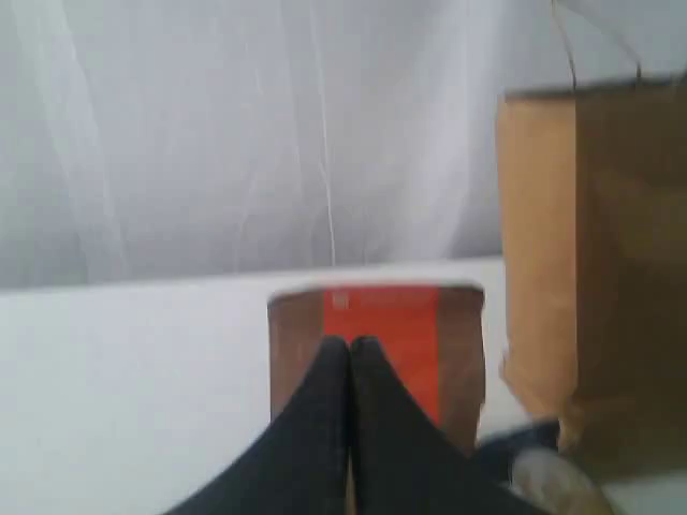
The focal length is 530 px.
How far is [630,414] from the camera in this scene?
1.292ft

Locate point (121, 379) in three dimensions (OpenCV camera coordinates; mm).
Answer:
(-214, 141, 516)

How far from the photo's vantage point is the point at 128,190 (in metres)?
0.76

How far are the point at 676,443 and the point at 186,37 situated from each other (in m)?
0.69

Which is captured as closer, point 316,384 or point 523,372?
point 316,384

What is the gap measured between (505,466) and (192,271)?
0.56 metres

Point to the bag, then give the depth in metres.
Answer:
(601, 279), 0.358 metres

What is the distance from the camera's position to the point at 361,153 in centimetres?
76.5

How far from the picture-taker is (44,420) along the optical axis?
460mm

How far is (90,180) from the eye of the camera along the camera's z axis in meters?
0.76

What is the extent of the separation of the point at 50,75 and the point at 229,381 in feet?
1.61

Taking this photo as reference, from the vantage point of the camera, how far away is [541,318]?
413 mm

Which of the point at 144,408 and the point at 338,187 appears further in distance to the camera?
the point at 338,187

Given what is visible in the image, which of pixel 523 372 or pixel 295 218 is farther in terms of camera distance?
pixel 295 218

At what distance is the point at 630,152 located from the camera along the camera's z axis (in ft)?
1.08

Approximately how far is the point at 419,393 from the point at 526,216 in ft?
0.58

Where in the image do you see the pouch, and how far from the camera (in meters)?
[412,335], 0.300 meters

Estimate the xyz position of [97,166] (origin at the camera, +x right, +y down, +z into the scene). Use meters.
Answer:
(-0.346, -0.094, 0.750)

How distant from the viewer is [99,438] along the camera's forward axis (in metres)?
0.44
